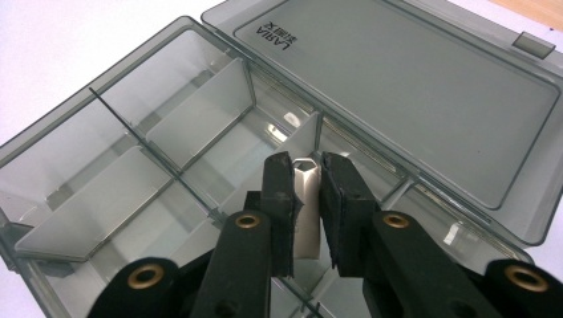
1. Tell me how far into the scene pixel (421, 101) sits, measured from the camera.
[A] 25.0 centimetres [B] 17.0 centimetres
[B] 17.0 centimetres
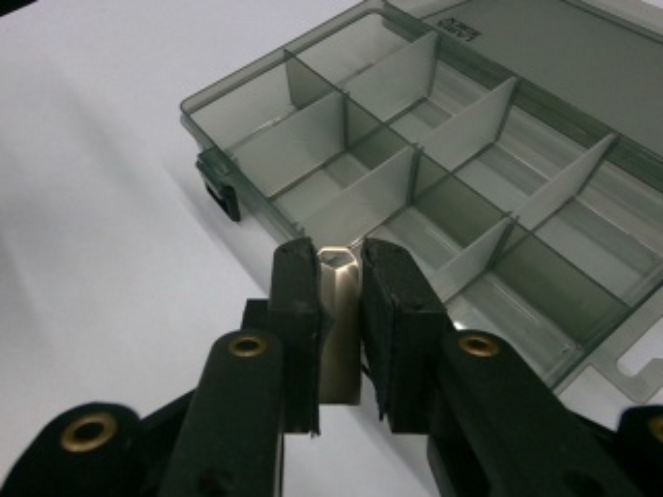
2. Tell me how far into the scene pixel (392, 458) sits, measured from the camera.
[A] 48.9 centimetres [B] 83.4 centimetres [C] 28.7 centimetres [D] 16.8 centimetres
[D] 16.8 centimetres
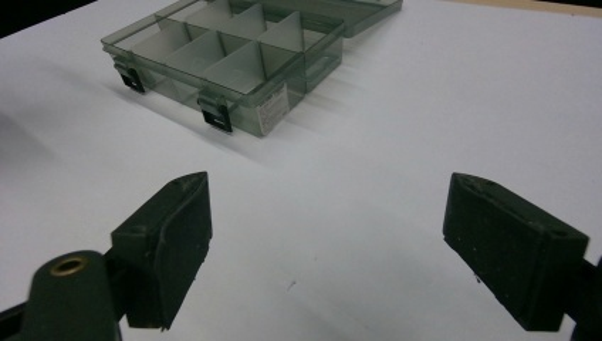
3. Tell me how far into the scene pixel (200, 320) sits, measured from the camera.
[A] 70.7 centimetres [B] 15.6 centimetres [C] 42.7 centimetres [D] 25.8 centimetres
[B] 15.6 centimetres
